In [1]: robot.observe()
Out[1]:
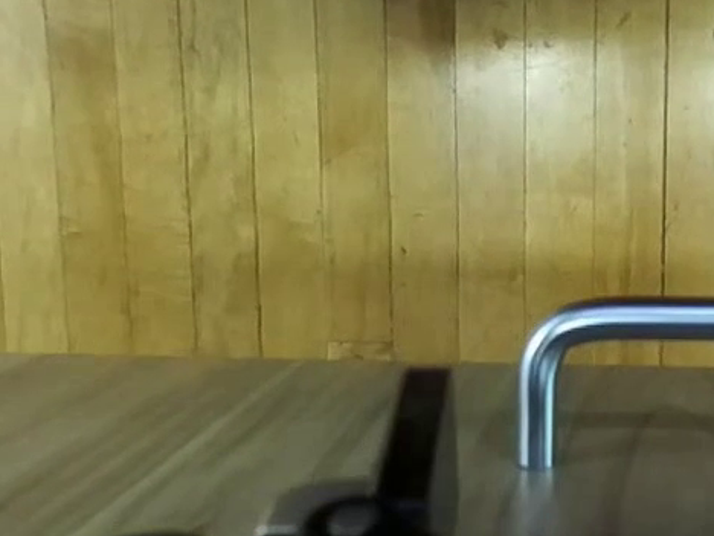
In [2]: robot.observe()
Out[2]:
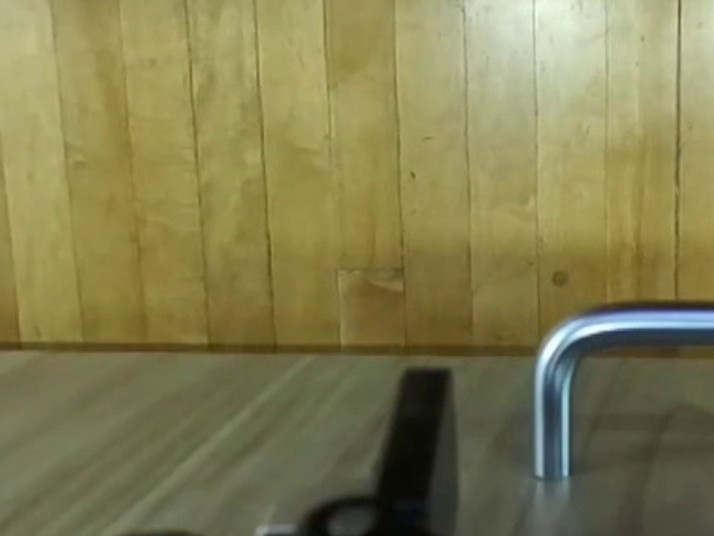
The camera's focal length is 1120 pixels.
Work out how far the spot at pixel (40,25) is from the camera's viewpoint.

93.5 centimetres

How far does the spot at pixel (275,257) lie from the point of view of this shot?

92.7 centimetres

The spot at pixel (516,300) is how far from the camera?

88.7 centimetres

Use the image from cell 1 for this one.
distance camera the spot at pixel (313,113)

90.0 centimetres

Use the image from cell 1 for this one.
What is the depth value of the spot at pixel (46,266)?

96.6 centimetres

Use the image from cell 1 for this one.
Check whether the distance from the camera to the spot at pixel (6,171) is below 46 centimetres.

No

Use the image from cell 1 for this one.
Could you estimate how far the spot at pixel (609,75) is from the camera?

84.8 centimetres

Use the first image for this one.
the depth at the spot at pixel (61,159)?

94.9 centimetres

